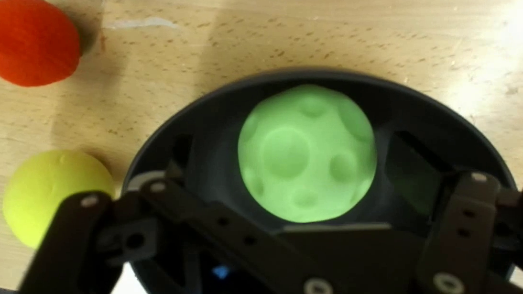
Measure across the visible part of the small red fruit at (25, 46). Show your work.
Real size ≈ 4.1 cm
Opposite edges: (10, 82), (45, 1)
Size in pixels = √((45 − 10)² + (82 − 1)²) = 88 px
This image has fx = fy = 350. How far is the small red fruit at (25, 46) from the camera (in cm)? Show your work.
Distance from the camera = focal length × real size / size in pixels = 350 × 4.1 / 88 = 16.3 cm
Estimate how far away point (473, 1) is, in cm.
16.1
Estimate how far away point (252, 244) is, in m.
0.081
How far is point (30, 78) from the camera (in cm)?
16.2
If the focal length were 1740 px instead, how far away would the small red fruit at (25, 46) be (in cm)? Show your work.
Distance from the camera = focal length × real size / size in pixels = 1740 × 4.1 / 88 = 81.1 cm
